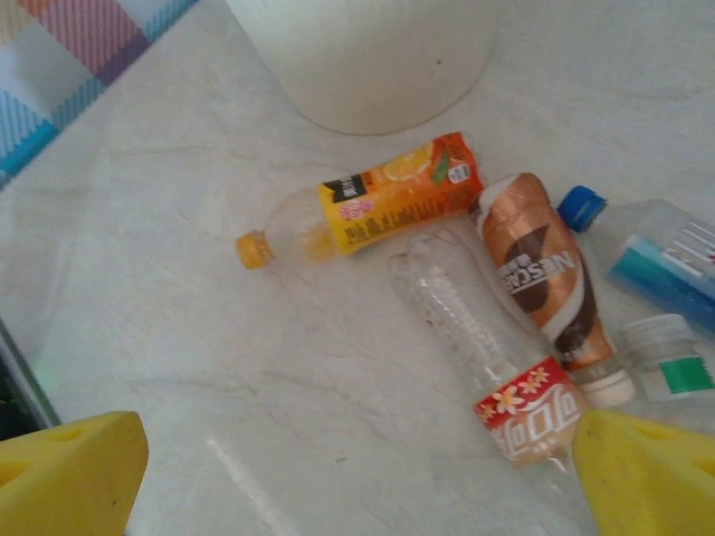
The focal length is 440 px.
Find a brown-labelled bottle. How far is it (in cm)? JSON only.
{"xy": [542, 270], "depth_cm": 28.5}
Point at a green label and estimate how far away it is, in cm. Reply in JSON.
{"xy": [686, 374], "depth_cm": 25.5}
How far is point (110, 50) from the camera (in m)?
0.58
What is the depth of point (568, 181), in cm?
35.9
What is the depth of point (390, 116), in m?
0.40
